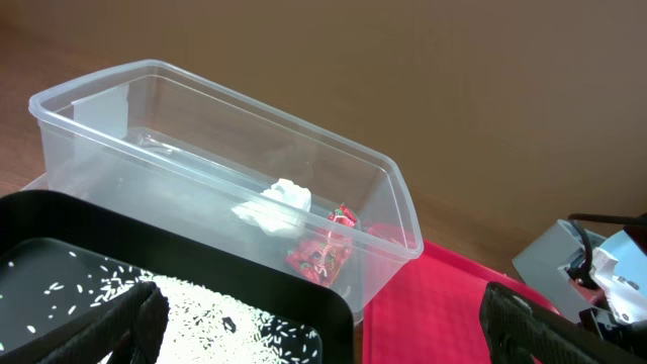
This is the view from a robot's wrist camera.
Operator: What is the distance between the camera and point column 443, row 234 (centimeters)?
Robot: 54.4
Operator: Which is nearer to the camera, would you say: point column 236, row 73 or point column 230, row 93?
Robot: point column 230, row 93
Operator: Distance of point column 462, row 196 from the lens (centimeters)?
Robot: 65.4
Operator: Please report the distance between the lens and point column 23, row 34. Answer in centimeters.
Robot: 51.9
Operator: Tell me how far it is between point column 163, row 205 and point column 230, row 93. Answer in centimeters.
Robot: 17.9
Operator: nearer the camera? point column 457, row 186 or point column 163, row 205
Robot: point column 163, row 205
